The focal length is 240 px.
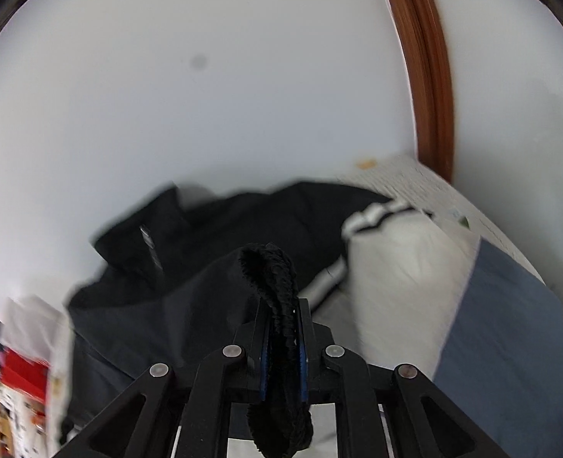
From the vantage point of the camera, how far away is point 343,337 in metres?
0.20

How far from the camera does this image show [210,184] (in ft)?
1.16

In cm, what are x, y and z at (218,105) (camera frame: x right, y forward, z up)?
(-8.6, 28.5, 17.0)

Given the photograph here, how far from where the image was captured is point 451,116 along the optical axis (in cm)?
28.9

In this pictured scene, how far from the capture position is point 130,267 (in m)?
0.35

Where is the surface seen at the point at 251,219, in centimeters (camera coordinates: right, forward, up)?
(-4.1, 32.8, 1.3)

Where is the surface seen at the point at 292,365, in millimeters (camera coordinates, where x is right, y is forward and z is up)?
(4, 85, -55)

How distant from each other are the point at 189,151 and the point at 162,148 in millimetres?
41

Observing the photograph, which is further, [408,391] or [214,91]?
[214,91]

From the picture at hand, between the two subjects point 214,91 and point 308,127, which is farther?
point 308,127

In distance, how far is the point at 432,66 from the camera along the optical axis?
0.25 m

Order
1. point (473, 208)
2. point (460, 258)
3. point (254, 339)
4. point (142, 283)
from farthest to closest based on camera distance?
point (142, 283), point (473, 208), point (460, 258), point (254, 339)

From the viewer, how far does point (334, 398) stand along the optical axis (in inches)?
2.29

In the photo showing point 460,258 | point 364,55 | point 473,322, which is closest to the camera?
point 473,322

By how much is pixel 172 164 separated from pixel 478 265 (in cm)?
41.4

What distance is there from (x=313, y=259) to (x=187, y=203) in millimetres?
226

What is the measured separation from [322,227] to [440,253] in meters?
0.14

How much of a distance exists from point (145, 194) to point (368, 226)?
32.5cm

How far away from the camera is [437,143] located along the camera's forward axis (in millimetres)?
343

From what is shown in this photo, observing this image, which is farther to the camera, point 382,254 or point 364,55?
point 364,55

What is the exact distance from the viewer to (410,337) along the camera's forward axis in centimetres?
17.2

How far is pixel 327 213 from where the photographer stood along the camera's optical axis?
0.947 feet

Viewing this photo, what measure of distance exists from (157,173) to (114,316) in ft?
0.79
